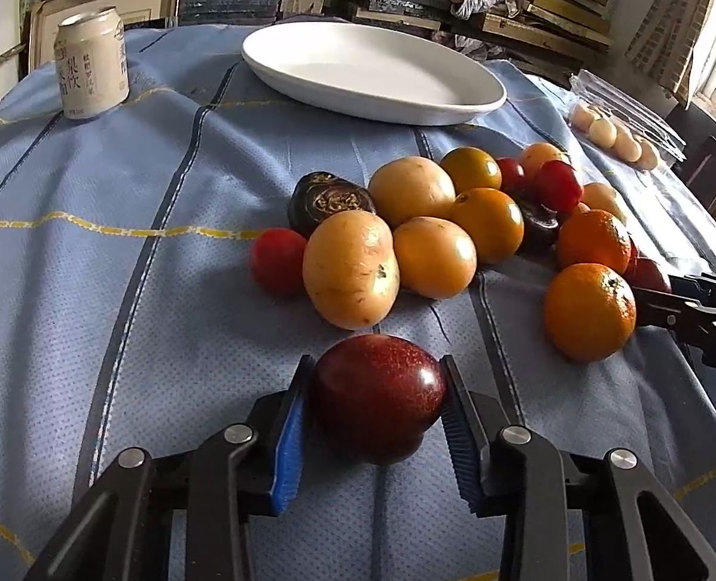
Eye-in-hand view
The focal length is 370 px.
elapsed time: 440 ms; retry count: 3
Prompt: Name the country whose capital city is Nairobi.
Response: Nairobi is the capital of Kenya.

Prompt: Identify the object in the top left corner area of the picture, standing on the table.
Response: It is a pale beverage can with printed writing on it.

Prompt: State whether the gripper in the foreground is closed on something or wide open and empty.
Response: Closed on an object

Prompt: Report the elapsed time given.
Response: The elapsed time is 440 ms.

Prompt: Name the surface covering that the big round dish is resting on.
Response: A blue tablecloth

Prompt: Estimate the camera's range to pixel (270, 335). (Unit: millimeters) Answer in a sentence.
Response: From the lens, pixel (270, 335) is about 143 mm away.

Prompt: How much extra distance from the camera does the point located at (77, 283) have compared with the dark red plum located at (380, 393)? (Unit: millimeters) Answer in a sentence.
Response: Measured from the camera, the point located at (77, 283) sits behind the dark red plum located at (380, 393) by 41 mm.

